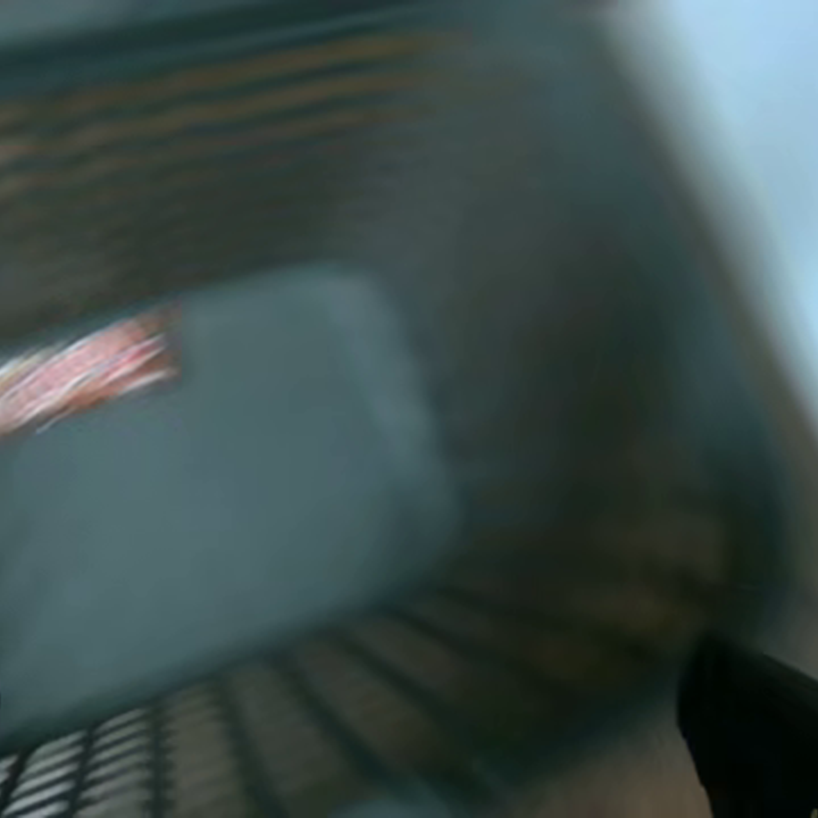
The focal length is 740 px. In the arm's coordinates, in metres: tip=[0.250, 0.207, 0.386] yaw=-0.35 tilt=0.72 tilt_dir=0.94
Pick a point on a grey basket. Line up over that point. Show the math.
Grey basket: pixel (355, 173)
Spot straight below the gripper: (186, 599)
Gap right in the picture: about 0.073 m
Gap up in the picture: about 0.226 m
Picture right, in the arm's axes = (cos(yaw), sin(yaw)) = (cos(-0.35), sin(-0.35)) = (0.939, -0.343)
Picture up, in the arm's axes = (-sin(yaw), cos(yaw)) = (0.343, 0.939)
Move = gap right * picture right + gap up * picture up = 0.073 * (0.939, -0.343) + 0.226 * (0.343, 0.939) = (0.146, 0.187) m
Goal = tip + move = (0.250, 0.207) + (0.146, 0.187) = (0.396, 0.394) m
Length of the move = sqrt(0.146^2 + 0.187^2) = 0.237 m
Lined up already (within 0.02 m)? 0.237 >= 0.02, so no
